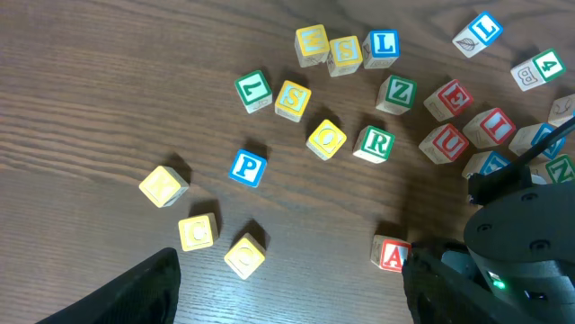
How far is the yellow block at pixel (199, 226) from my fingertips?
about 209mm
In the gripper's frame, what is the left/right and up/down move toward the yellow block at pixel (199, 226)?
87mm left, 108mm down
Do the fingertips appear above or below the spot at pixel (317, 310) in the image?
above
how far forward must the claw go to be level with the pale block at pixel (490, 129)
about 219mm
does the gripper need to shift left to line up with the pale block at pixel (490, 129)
no
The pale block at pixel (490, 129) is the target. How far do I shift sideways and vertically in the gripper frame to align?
212mm right, 31mm down
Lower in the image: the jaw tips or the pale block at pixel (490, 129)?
the jaw tips
